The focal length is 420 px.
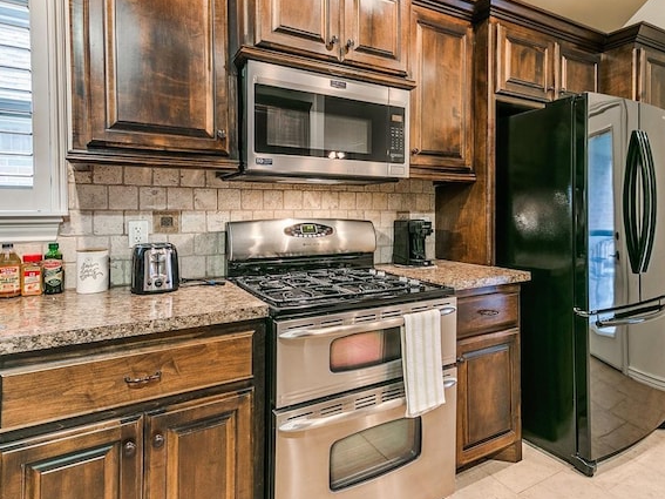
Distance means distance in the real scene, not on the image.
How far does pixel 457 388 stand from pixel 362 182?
1124 mm

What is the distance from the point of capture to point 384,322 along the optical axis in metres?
1.60

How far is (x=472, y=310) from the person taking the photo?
1.97 meters

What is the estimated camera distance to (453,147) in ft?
7.62

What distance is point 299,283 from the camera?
1.86 metres

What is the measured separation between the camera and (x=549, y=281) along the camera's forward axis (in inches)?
85.2

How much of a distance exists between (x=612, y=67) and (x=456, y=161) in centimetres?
145

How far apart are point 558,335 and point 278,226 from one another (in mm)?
1561

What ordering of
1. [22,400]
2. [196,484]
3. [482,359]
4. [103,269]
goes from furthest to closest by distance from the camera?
[482,359], [103,269], [196,484], [22,400]

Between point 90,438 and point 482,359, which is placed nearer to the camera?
point 90,438

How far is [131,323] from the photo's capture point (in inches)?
49.0

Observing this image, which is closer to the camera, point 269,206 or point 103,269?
point 103,269

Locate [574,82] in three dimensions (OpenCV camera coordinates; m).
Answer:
(1.57, -1.08, 2.63)

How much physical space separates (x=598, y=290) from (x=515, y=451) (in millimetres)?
931

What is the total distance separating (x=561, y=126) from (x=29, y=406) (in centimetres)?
240

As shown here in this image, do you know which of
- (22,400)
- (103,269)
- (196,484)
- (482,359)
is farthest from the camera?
(482,359)

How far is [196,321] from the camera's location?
4.39 ft

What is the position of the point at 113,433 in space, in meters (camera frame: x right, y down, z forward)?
(-0.64, 0.54, 1.26)

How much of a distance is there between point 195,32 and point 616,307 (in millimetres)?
2332

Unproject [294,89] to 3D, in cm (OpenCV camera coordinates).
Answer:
(-16, -68, 175)

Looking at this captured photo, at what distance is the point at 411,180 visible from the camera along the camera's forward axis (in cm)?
260

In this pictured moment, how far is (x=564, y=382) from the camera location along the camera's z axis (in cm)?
212

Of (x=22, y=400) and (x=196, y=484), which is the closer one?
(x=22, y=400)
